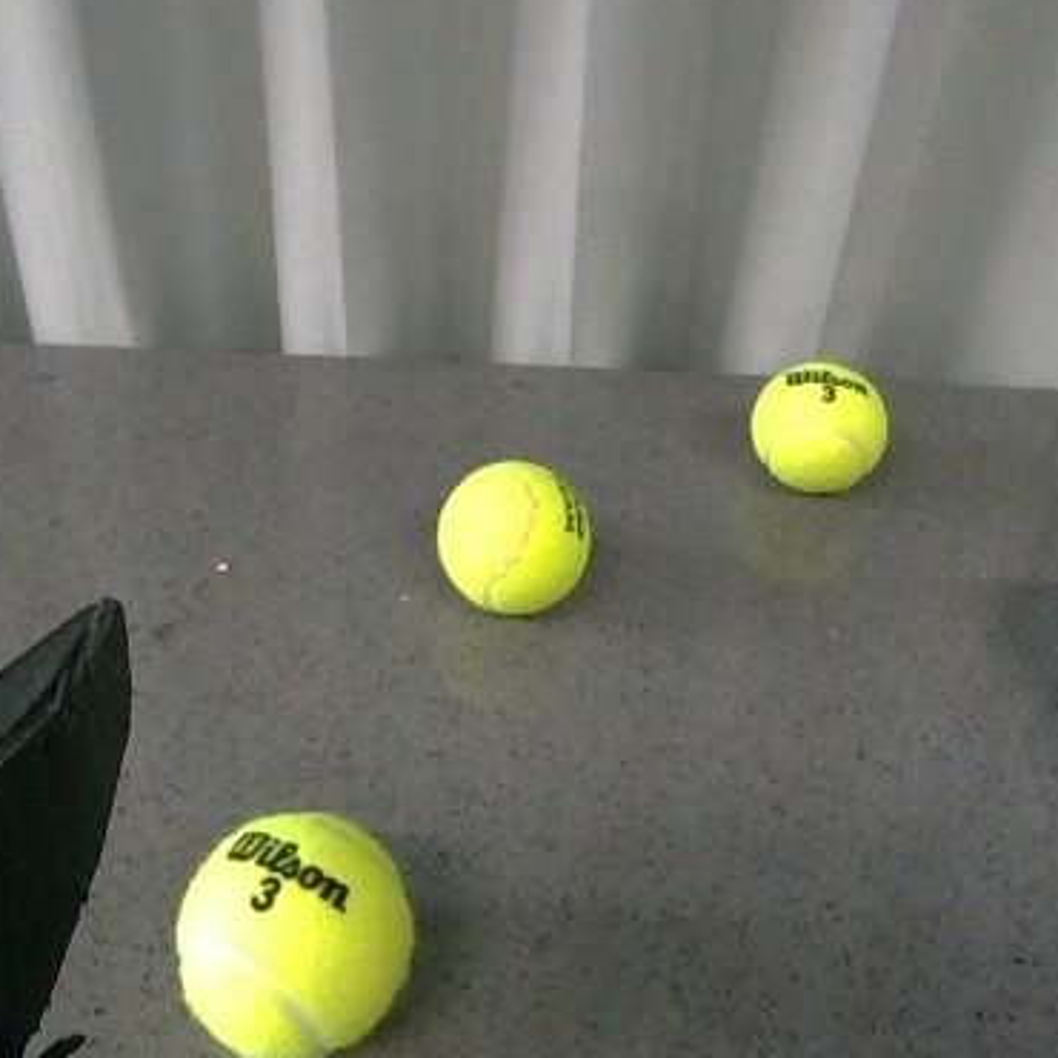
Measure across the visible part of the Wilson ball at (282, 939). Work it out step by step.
True size ≈ 6.7 cm
Opposite edges: (175, 939), (416, 939)
Size in the image = 416 - 175 = 241 px
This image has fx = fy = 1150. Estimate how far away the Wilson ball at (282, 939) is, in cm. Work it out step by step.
Distance from the camera = focal length × true size / size in the image = 1150 × 6.7 / 241 = 32.0 cm
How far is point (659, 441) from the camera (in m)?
0.641
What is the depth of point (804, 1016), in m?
0.355
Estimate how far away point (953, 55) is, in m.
0.621
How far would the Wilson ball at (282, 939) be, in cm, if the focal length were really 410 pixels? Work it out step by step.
Distance from the camera = focal length × true size / size in the image = 410 × 6.7 / 241 = 11.4 cm
